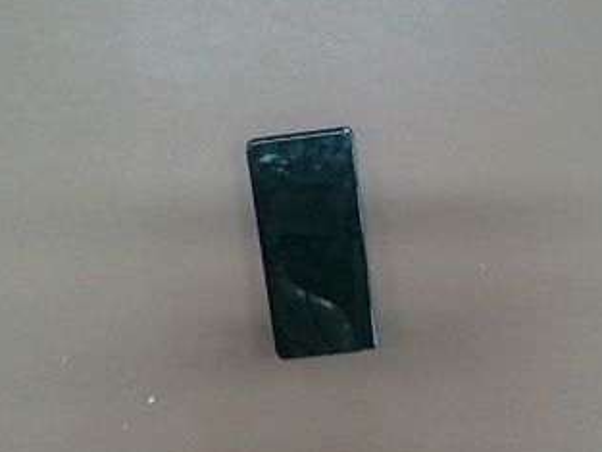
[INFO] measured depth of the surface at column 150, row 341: 53.5 centimetres
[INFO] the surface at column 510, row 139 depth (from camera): 50.4 centimetres
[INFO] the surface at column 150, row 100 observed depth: 50.4 centimetres
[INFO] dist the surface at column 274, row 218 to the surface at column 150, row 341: 12.8 centimetres
